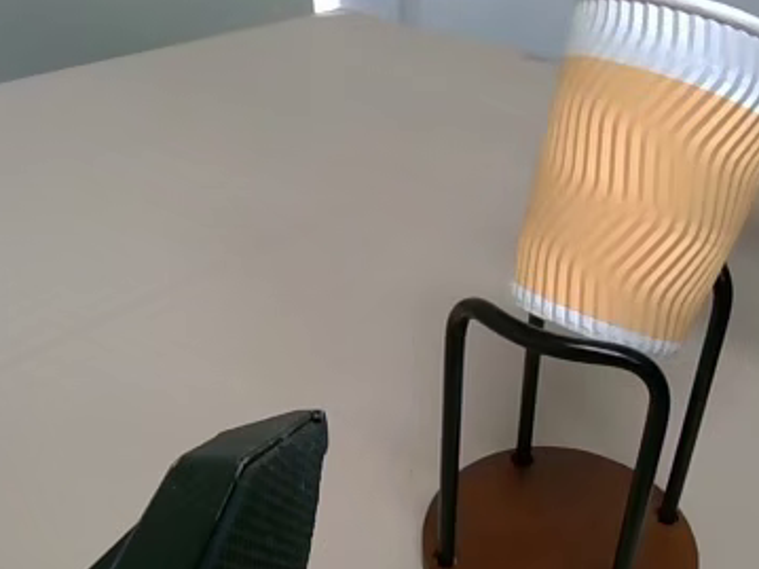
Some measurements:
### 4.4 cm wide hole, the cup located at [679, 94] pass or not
no

